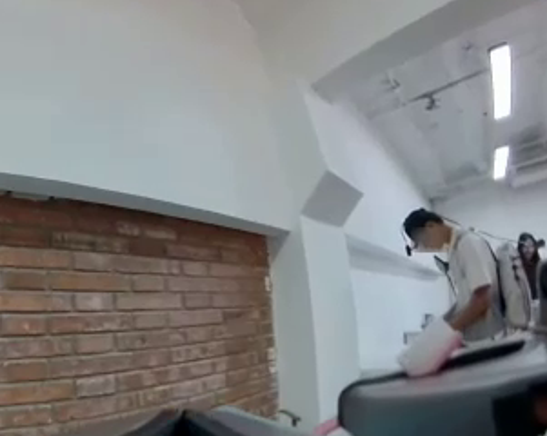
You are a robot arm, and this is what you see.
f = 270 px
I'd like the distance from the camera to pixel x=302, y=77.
1.406m
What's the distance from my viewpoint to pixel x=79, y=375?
0.483m
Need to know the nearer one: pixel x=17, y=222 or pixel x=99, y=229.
Pixel x=17, y=222
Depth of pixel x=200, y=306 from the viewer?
0.867m
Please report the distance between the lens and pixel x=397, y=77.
2.718m
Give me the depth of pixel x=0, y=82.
0.439m
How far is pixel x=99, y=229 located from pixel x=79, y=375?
0.413m
